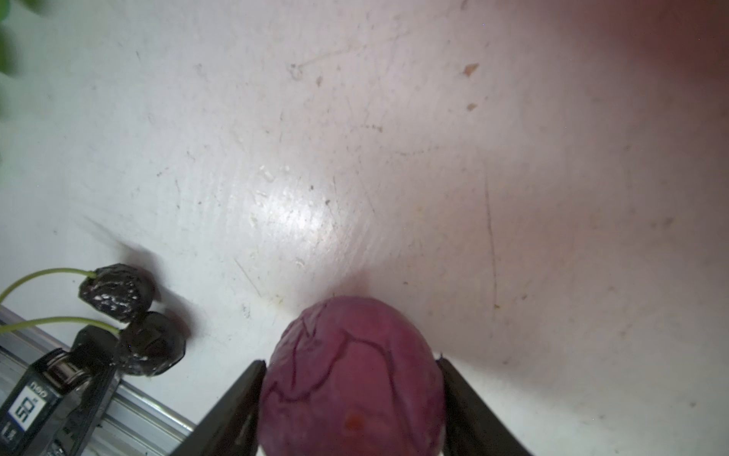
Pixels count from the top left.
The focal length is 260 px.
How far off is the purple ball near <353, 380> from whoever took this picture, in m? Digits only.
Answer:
0.066
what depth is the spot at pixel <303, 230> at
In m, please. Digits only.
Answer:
0.103
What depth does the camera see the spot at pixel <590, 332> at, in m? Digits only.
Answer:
0.093
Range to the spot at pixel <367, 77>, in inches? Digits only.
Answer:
3.2
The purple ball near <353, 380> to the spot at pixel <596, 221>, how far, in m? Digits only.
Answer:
0.085
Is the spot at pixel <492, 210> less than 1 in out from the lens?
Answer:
No
